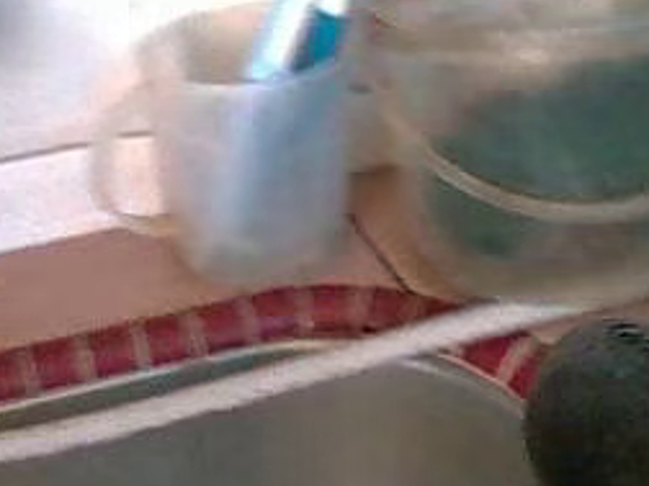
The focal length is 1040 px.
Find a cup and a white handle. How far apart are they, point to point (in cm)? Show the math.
Cup: pixel (248, 153), depth ≈ 32.3 cm
White handle: pixel (104, 147), depth ≈ 37.2 cm
Difference in the image plane ≈ 4.9 cm
Depth difference = 37.2 - 32.3 = 4.9 cm
Total distance = √(difference in the image plane² + depth difference²) = √(4.9² + 4.9²) = 6.9 cm
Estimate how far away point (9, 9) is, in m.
0.346
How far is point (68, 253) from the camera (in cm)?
38.2
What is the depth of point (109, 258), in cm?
37.7
